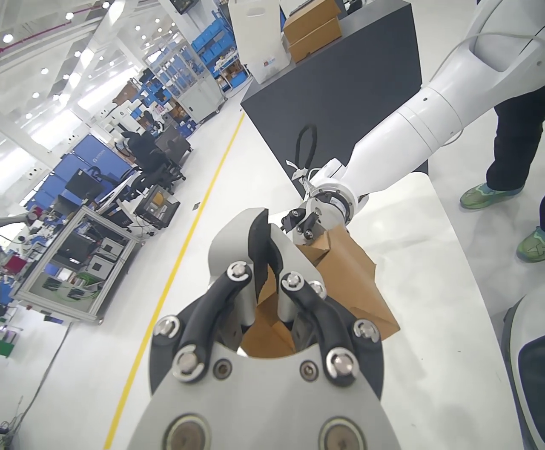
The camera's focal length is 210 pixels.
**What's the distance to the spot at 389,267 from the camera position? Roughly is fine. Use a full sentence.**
The spot at 389,267 sits 41 cm from the camera.

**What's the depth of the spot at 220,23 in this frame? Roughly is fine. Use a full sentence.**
The estimated depth of the spot at 220,23 from the camera is 494 cm.

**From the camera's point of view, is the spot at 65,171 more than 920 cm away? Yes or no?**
no

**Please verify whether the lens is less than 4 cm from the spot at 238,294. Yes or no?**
no

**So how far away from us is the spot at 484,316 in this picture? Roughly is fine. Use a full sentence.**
The depth of the spot at 484,316 is 29 cm.

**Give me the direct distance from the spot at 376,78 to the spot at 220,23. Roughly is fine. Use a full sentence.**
Taking depth into account, the spot at 376,78 and the spot at 220,23 are 647 cm apart.

